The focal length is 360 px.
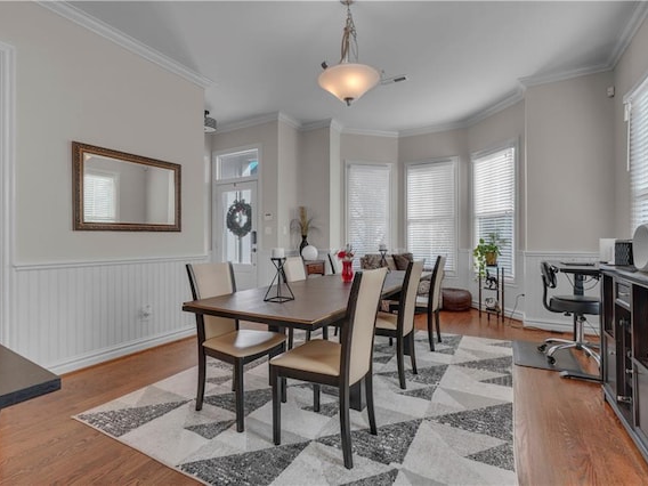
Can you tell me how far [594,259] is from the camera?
13.0ft

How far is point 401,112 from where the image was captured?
17.5ft

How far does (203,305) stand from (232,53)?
2763 millimetres

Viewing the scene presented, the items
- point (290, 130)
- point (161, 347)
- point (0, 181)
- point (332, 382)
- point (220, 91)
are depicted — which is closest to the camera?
point (332, 382)

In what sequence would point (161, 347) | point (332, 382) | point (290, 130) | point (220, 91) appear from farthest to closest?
point (290, 130)
point (220, 91)
point (161, 347)
point (332, 382)

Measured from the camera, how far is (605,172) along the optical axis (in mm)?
3932

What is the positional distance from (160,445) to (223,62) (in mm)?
3549

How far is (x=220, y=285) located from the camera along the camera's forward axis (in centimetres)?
261

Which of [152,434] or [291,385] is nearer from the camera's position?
[152,434]

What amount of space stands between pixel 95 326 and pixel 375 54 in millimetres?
3704

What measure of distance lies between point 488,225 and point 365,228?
6.29 feet

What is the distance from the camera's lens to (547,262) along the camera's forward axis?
3161 mm

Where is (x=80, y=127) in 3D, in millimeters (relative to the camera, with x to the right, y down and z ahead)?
(-2064, -981, 3031)

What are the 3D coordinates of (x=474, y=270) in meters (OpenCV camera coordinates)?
(2.35, 0.44, 5.65)

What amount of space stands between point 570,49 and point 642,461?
11.9 feet

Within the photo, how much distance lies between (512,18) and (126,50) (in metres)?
3.50

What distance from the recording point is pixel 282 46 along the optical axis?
11.5 ft

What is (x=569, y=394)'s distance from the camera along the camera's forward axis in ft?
8.36

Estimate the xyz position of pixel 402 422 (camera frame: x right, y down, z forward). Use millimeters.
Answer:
(462, 1064, 2132)

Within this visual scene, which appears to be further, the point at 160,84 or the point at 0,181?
the point at 160,84

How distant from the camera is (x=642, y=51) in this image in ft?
10.1

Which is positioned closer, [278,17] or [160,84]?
[278,17]

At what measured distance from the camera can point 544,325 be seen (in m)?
4.28
